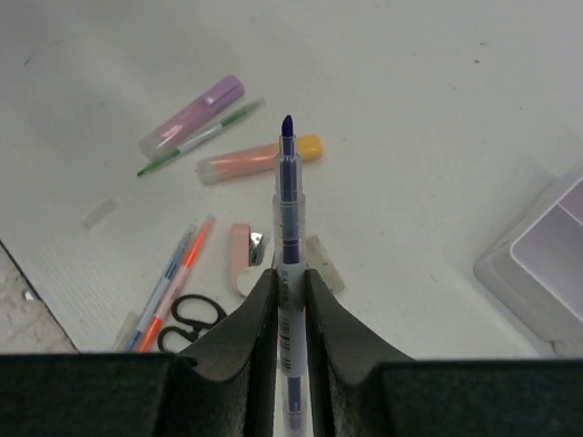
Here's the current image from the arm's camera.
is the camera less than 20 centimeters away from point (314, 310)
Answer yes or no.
Yes.

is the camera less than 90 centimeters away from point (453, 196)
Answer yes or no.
Yes.

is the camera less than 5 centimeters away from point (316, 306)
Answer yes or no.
No.

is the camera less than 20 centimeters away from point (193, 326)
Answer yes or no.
No.

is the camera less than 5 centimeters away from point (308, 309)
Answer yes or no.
No.

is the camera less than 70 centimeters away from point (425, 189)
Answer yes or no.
Yes.

